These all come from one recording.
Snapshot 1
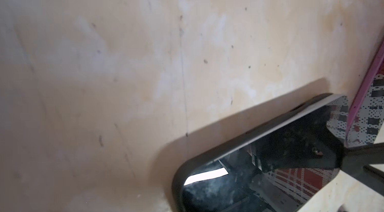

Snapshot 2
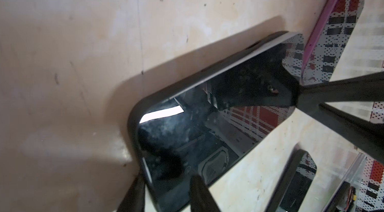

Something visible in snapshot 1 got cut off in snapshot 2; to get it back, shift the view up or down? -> up
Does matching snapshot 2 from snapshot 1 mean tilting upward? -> no
